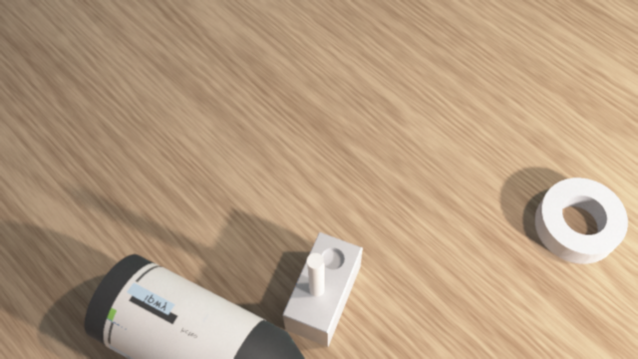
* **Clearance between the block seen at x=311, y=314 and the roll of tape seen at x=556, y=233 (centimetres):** 13.5
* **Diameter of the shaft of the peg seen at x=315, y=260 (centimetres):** 1.0
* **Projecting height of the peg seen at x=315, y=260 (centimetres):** 5.2
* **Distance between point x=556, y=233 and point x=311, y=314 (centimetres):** 18.6
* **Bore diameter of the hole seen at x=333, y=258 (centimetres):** 1.6
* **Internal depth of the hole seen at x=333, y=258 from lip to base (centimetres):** 0.4
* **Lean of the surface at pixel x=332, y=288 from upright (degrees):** 90
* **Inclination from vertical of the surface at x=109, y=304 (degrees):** 70
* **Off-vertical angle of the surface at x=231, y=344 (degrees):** 85
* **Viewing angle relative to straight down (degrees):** 28
